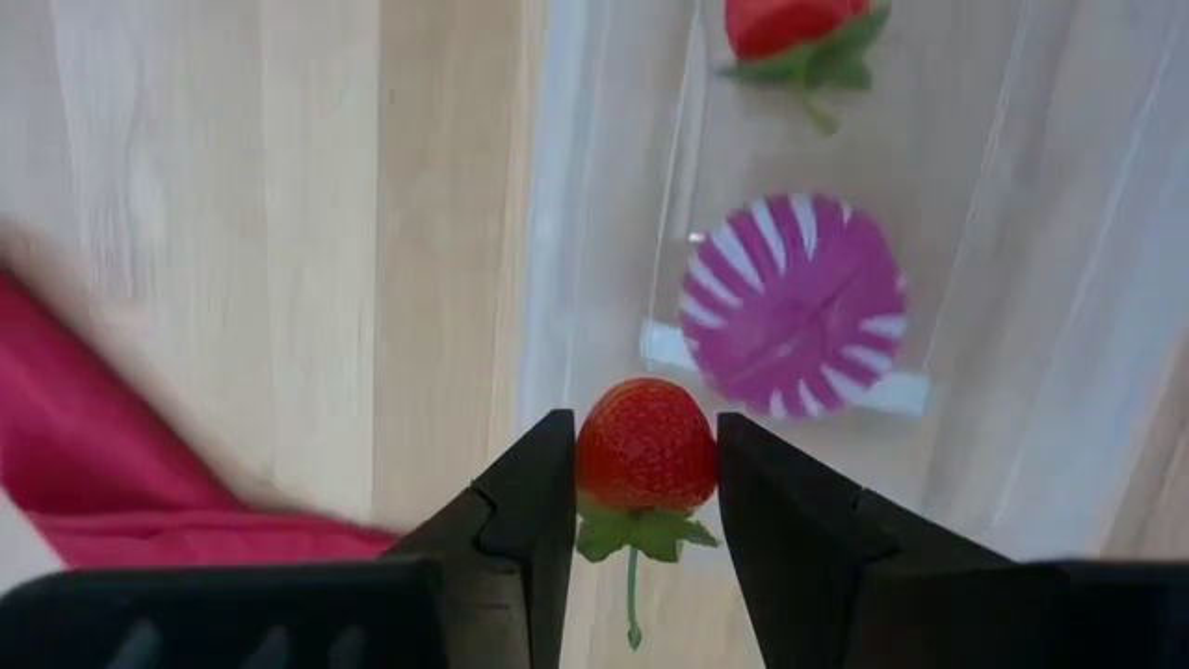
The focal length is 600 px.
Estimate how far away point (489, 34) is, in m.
0.179
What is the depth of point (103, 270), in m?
0.244
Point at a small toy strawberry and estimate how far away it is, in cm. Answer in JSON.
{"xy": [799, 39], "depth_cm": 13.8}
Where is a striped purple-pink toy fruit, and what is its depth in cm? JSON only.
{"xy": [794, 303], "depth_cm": 13.0}
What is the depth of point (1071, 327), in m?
0.154
